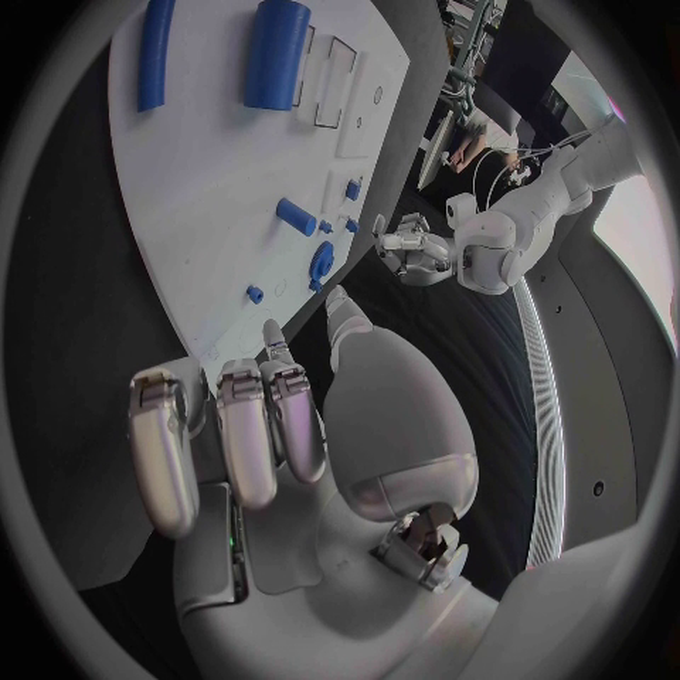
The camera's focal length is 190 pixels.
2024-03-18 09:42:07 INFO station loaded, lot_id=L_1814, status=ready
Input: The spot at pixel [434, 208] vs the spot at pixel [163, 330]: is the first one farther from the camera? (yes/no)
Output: Yes.
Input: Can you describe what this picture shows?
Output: A robot hand reaches towards a white board holding blue cylinders and other small blue parts, with another robot arm and part of a person in the background.
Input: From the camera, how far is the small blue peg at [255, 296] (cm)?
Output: 17.5 centimetres.
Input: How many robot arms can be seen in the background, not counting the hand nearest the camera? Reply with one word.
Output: One
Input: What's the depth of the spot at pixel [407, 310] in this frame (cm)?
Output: 105.0 centimetres.
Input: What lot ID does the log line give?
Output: L_1814
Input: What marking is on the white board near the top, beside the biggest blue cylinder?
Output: Dark rectangular outlines
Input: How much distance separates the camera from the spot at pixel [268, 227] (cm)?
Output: 16.0 centimetres.
